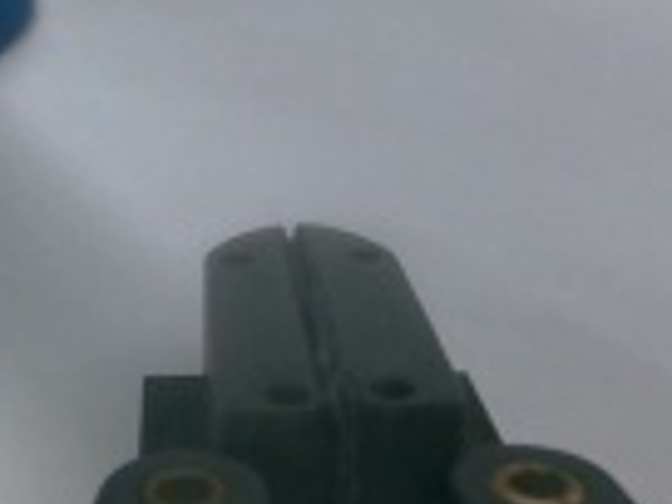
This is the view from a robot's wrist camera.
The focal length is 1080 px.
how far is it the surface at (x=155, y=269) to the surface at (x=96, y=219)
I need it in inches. Somewhere around 0.4 inches.
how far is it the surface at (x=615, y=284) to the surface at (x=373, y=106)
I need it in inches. Somewhere around 1.5 inches.
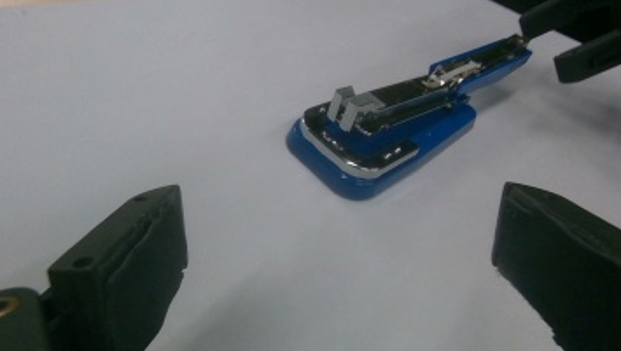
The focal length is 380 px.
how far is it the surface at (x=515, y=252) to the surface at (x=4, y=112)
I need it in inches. Somewhere around 8.1 inches.
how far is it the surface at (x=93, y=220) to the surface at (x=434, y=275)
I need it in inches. Somewhere around 5.5 inches.
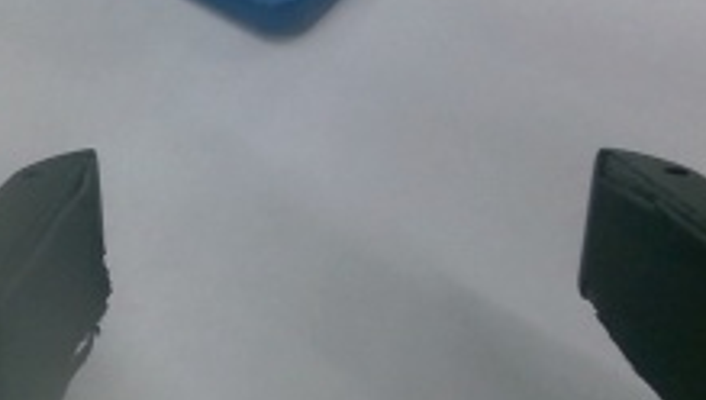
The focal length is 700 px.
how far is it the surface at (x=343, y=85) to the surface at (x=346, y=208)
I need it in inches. Somewhere around 1.2 inches.
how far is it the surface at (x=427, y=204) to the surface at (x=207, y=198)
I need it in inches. Somewhere around 1.8 inches.
